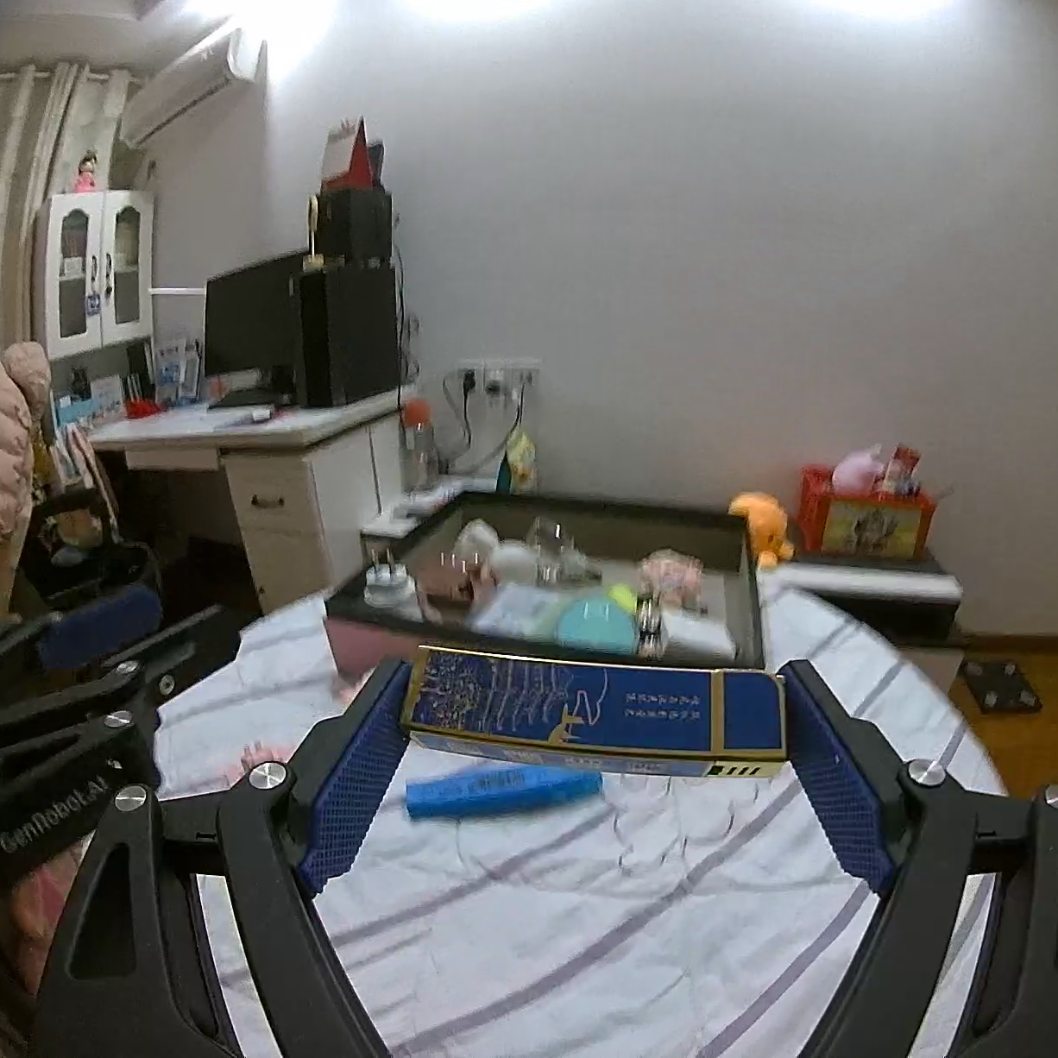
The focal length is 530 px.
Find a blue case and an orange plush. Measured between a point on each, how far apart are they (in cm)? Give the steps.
Blue case: at (484, 790), depth ≈ 23.9 cm
Orange plush: at (767, 522), depth ≈ 113.6 cm
Gap in the image plane ≈ 46.5 cm
Depth gap = 113.6 - 23.9 = 89.7 cm
Straight-line distance = sqrt(gap in the image plane^2 + depth gap^2) = sqrt(46.5^2 + 89.7^2) = 101.0 cm
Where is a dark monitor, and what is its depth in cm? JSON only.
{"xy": [249, 304], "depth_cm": 131.4}
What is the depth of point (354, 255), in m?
1.121
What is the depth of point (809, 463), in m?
1.346
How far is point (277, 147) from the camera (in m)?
1.259
